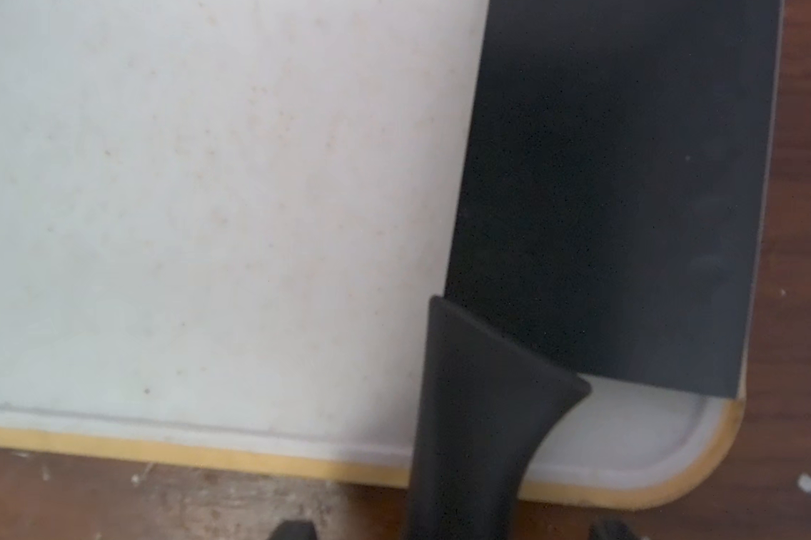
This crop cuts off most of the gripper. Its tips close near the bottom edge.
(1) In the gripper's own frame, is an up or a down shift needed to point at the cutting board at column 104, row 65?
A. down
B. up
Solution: B. up
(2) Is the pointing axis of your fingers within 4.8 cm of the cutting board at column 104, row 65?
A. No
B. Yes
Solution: A. No
